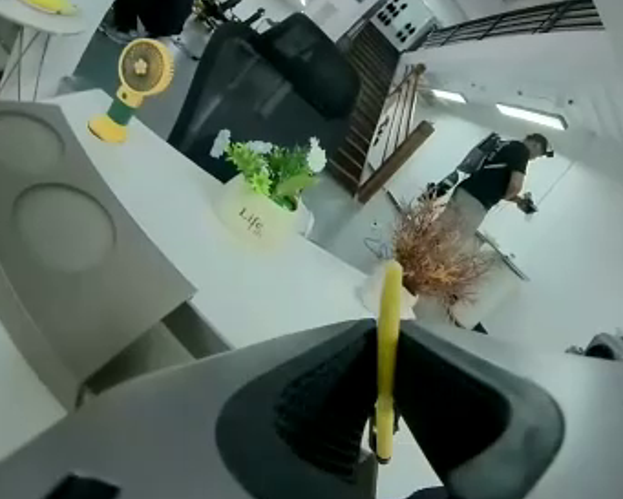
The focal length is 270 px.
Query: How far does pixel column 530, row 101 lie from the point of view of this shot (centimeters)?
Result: 243.0 centimeters.
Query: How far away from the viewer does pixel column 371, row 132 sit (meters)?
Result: 3.863 meters.
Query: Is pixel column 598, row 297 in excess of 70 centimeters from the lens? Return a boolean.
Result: True
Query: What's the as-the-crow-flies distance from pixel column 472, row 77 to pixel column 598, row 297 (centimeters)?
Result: 351.1 centimeters.
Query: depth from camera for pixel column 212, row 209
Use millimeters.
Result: 445 millimeters.
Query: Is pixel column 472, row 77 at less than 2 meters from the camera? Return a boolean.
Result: False
